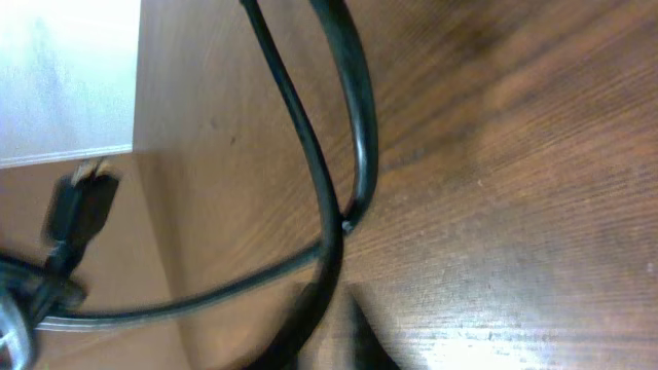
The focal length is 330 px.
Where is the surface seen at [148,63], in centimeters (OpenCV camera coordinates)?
(-27.8, -18.8, 51.8)

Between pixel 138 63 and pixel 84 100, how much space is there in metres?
0.143

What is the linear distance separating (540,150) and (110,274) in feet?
2.799

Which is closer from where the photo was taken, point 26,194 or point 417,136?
point 417,136

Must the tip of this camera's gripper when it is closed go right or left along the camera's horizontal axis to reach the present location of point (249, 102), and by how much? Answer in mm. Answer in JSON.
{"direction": "left", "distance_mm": 59}

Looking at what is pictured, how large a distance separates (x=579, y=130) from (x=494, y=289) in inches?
2.42

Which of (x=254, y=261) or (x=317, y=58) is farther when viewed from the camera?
(x=254, y=261)

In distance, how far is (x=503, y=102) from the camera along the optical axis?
0.351 ft

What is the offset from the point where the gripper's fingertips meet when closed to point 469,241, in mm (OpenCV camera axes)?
(54, -13, 31)

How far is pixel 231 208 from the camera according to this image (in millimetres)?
329

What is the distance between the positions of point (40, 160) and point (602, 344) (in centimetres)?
97.9

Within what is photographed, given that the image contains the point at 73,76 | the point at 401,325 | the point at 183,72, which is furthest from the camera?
the point at 73,76

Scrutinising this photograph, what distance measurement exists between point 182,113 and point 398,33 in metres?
0.350

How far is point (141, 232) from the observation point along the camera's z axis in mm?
790

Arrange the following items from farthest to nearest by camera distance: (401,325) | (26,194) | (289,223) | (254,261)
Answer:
(26,194) → (254,261) → (289,223) → (401,325)

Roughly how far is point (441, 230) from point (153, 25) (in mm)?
486

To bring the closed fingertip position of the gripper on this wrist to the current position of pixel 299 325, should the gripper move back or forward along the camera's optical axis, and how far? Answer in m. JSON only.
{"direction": "back", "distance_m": 0.027}

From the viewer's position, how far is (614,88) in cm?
8.5

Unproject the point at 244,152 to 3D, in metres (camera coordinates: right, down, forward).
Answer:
(-0.069, -0.026, 0.282)

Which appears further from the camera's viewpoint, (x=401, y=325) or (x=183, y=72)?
(x=183, y=72)

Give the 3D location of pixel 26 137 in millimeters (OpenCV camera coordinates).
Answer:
(-601, -93, 662)

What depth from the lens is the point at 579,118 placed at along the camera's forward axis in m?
0.091

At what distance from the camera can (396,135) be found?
0.145 metres

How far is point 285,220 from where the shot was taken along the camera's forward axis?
0.799 feet

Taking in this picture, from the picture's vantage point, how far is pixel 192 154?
0.409 metres

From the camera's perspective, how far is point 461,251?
12.9 centimetres

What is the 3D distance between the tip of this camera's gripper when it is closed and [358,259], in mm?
89
